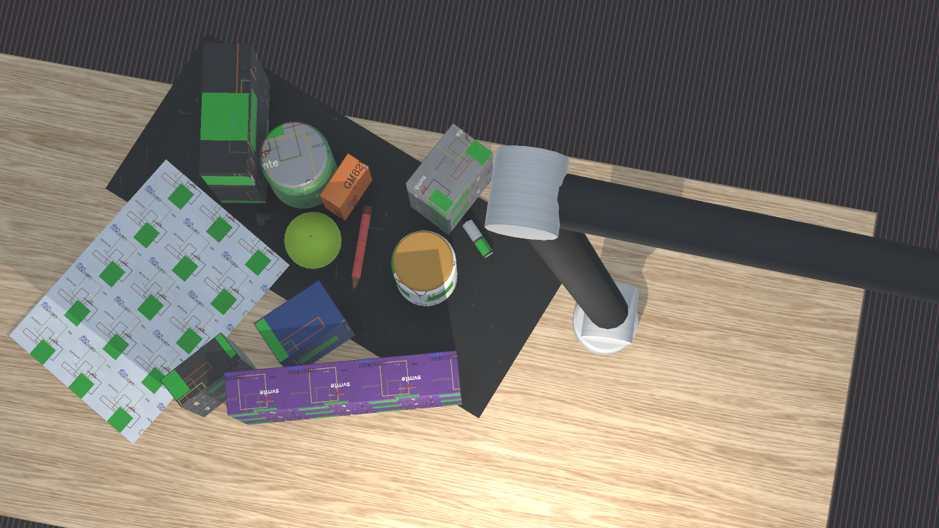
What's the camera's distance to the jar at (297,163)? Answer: 2.30 m.
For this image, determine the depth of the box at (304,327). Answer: 2.23 m.
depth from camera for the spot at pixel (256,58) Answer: 2.31 m.
